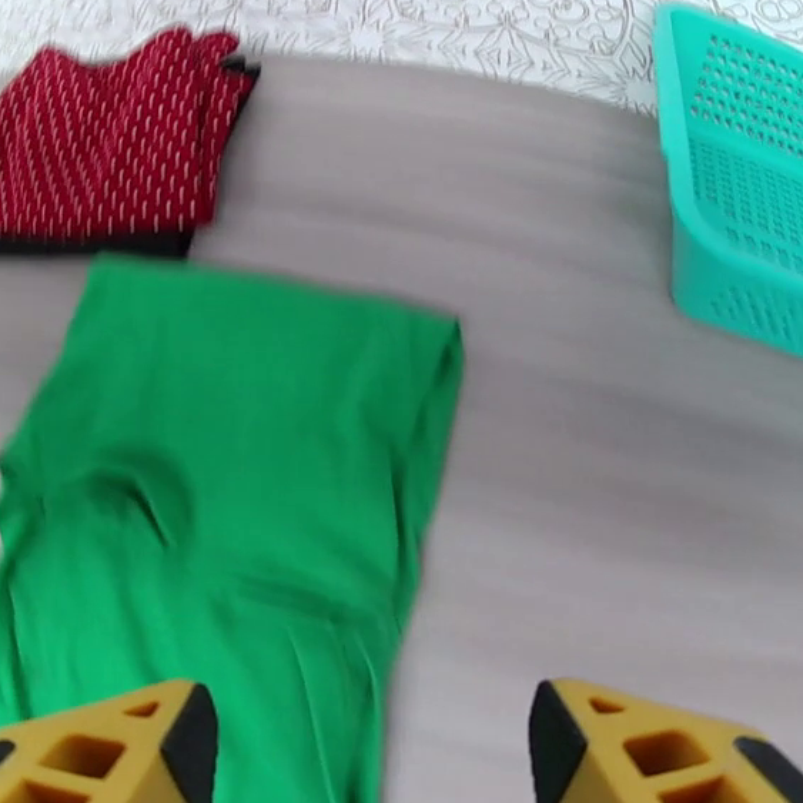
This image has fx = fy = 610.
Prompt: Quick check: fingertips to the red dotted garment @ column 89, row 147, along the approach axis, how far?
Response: 14.4 in

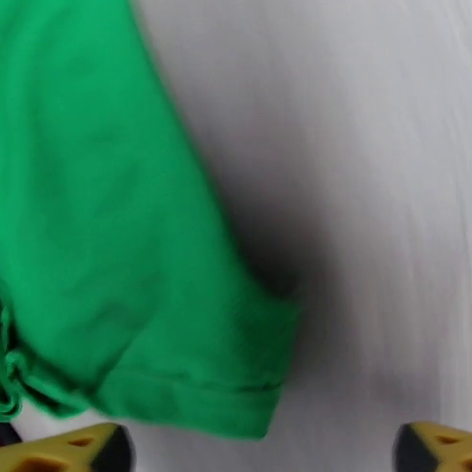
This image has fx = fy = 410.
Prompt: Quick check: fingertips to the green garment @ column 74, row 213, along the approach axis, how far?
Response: 3.3 in

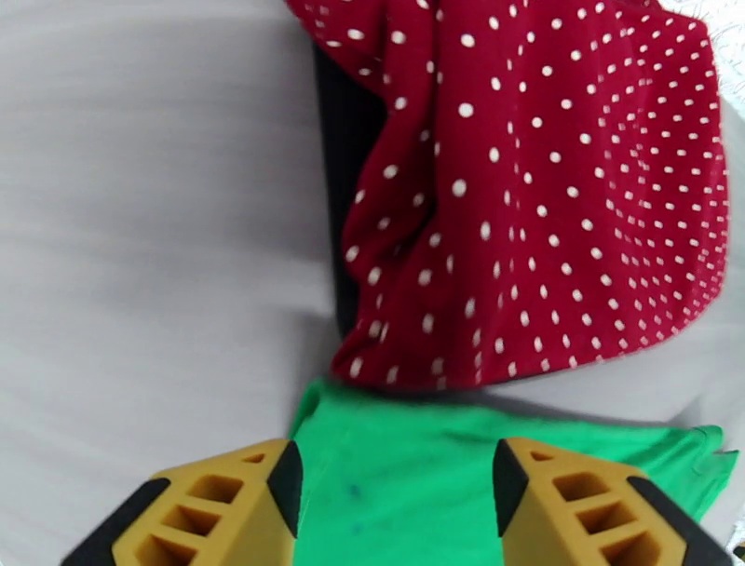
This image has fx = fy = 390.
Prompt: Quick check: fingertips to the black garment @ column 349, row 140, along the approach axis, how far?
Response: 3.6 in

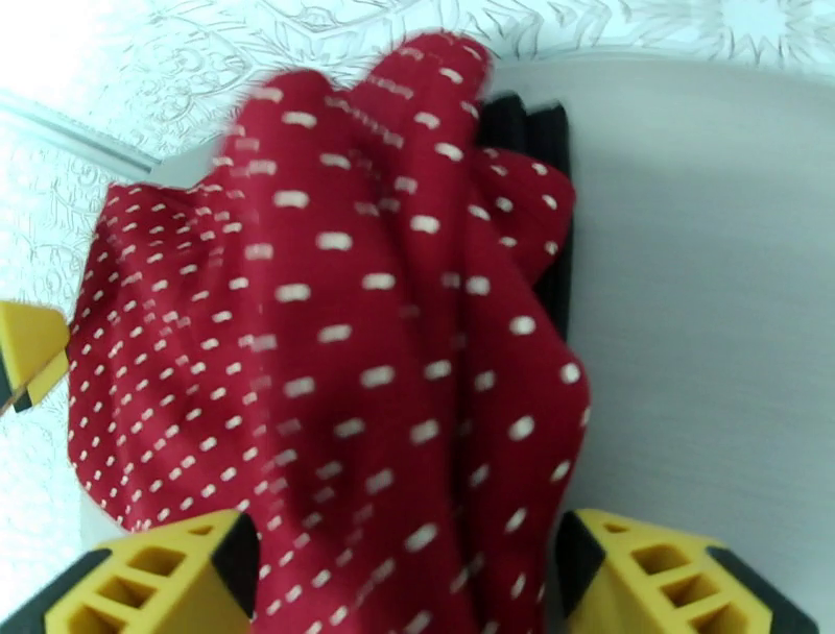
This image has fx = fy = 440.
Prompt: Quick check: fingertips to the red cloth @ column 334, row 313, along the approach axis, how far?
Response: 0.2 in

